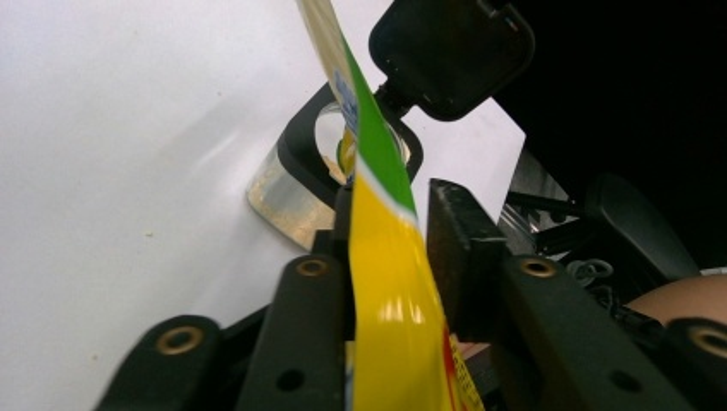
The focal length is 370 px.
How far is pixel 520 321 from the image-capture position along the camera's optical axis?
6.7cm

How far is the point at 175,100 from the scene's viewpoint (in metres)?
0.245

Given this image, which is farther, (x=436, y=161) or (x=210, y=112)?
(x=436, y=161)

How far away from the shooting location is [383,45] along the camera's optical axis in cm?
21.1

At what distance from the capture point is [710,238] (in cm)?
97.4

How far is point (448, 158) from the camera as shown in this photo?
14.39 inches

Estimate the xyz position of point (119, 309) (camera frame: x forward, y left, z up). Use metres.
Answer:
(0.192, 0.127, -0.054)

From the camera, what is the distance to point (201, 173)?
0.780 feet

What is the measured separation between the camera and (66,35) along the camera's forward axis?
0.223 metres

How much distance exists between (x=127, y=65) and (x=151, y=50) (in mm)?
21

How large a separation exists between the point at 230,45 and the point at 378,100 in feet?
0.440

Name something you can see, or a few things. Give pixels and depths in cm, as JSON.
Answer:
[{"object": "bag", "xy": [386, 283], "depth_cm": 7.6}, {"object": "lid", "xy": [450, 52], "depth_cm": 19.9}, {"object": "container", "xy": [292, 197], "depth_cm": 22.1}]

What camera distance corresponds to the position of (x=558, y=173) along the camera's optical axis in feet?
4.413

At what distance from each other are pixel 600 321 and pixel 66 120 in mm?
262

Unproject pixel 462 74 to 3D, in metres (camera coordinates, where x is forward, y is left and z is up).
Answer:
(0.204, -0.054, 0.072)

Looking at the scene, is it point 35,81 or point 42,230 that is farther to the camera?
point 35,81

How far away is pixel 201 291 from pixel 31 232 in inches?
3.39

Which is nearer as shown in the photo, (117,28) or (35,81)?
(35,81)
